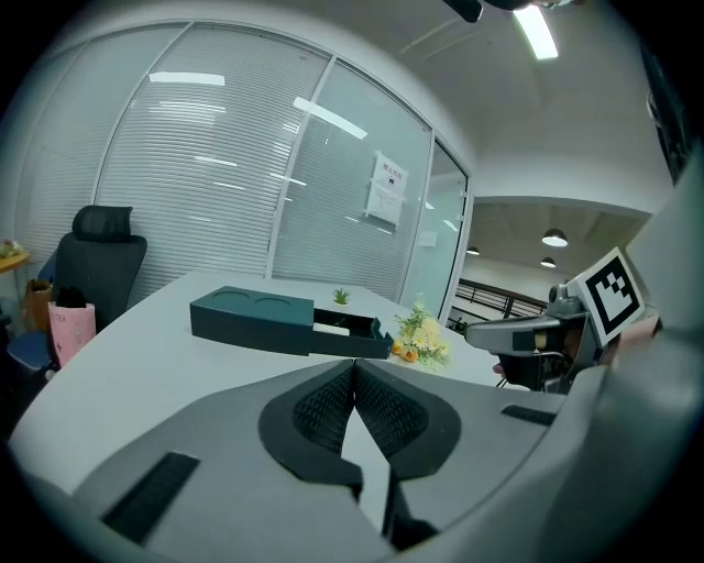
1. Estimate the distance from the camera to the point at [396, 263]. (Unit: centimeters) No need to be exact. Leave out the unit.
138
2. What's the depth of the box located at [252, 320] in this frame? (Unit: centimeters) No need to be exact. Leave out the unit.
27
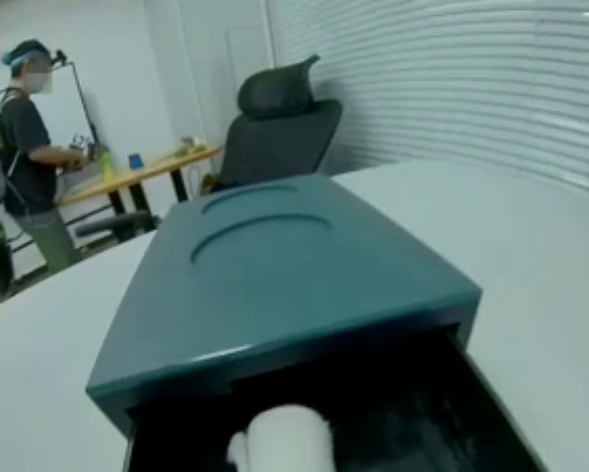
3. Estimate the distance from the camera to the point at [161, 103]. (Unit: centimeters) No need to be exact. Leave out the unit.
310
4. What's the depth of the point at [508, 124] in this frame? (Unit: centimeters) No need to be exact. Leave out the unit.
57
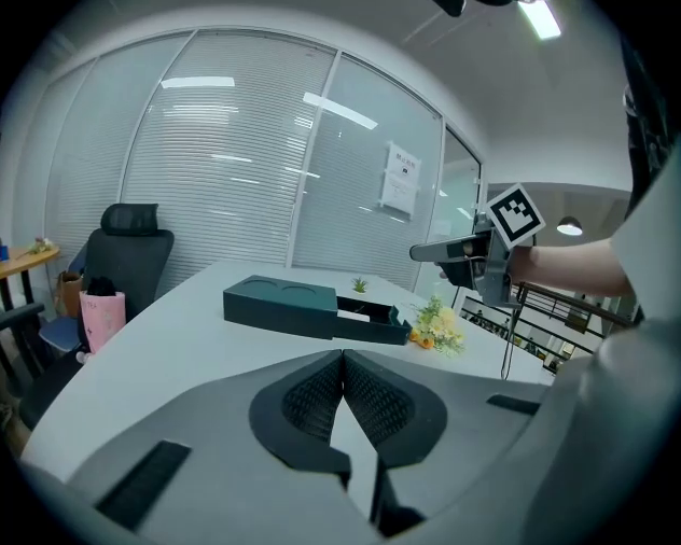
5. Estimate the distance from the camera to the point at [470, 154]. (Unit: centimeters) No need to be exact. Leave out the unit.
149
6. What's the depth of the box located at [282, 308] in this frame? (Unit: centimeters) No need to be exact. Leave out the unit.
31
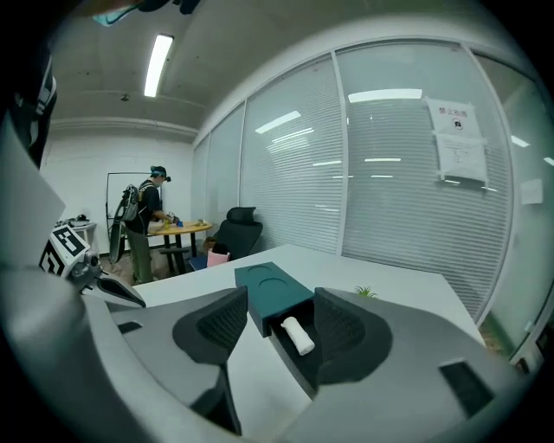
7. Estimate the distance from the camera to the roll located at [297, 334]. (Unit: centimeters) No need to be exact. Leave out the unit.
22
8. What's the depth of the point at [249, 200] in this frame? (Unit: centimeters) No need to be exact. Leave out the unit.
133
